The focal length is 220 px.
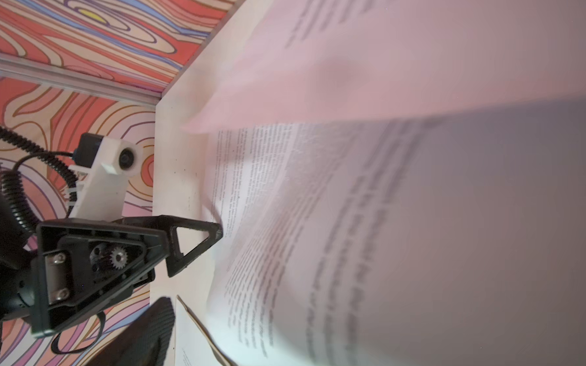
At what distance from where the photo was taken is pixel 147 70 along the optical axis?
460mm

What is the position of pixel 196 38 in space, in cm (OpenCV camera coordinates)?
(-15.7, -21.7, 34.2)

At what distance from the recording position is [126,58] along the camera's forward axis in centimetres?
41.5

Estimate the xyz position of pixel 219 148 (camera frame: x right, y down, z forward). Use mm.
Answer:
(-85, -37, 248)

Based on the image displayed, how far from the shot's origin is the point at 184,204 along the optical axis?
0.341 metres

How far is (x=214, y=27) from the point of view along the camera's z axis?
0.313 metres

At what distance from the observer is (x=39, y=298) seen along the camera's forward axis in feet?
0.430

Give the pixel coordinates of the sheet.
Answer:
[412, 225]

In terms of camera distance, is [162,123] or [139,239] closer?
[139,239]

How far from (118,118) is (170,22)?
14.66 inches

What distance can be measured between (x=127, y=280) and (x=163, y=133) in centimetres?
40.5

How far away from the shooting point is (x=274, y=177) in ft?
0.561

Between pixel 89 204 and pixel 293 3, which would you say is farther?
pixel 89 204

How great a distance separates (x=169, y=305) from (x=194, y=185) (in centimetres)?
24.0

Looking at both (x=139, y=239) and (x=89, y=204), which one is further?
(x=89, y=204)

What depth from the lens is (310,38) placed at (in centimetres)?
14.4

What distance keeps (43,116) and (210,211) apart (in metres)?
0.534

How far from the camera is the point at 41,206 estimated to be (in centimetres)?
45.6
